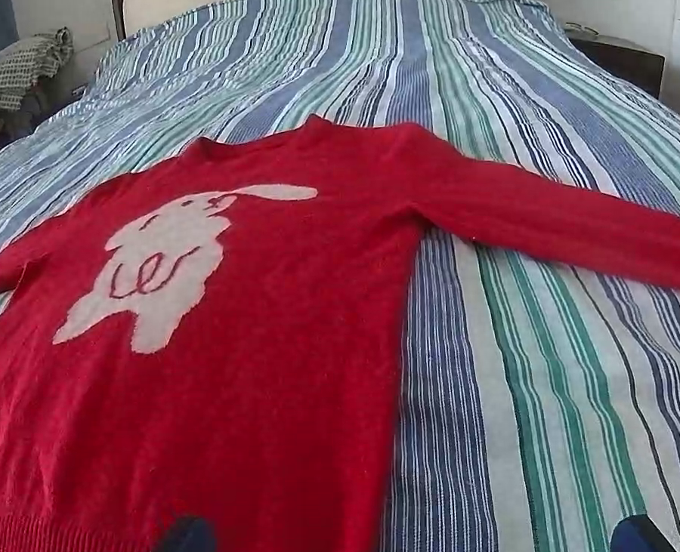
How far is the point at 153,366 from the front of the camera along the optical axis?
0.760 ft

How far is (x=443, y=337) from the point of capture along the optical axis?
0.231 metres

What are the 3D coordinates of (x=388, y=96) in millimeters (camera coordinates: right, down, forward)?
(60, -258, 626)

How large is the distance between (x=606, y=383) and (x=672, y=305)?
8.9cm

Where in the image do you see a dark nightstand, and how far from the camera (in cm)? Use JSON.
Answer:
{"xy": [622, 59], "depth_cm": 132.3}

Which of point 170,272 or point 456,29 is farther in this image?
point 456,29

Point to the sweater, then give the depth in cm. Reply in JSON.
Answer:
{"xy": [195, 380], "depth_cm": 22.0}

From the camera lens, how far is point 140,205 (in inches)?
16.77

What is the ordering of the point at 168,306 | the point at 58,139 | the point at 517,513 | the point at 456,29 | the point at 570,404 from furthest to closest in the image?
the point at 456,29, the point at 58,139, the point at 168,306, the point at 570,404, the point at 517,513

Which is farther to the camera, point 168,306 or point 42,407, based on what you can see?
point 168,306

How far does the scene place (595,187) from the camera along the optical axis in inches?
13.79

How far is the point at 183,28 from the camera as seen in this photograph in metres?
1.528

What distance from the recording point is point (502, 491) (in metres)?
0.159

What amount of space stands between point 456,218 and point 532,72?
0.580m

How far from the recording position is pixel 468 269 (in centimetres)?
27.9

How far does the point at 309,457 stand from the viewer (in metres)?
0.178

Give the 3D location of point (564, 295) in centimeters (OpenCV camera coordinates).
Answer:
(13.0, 0.7, 25.1)

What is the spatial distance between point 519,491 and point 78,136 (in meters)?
1.100

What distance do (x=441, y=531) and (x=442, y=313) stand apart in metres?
0.125
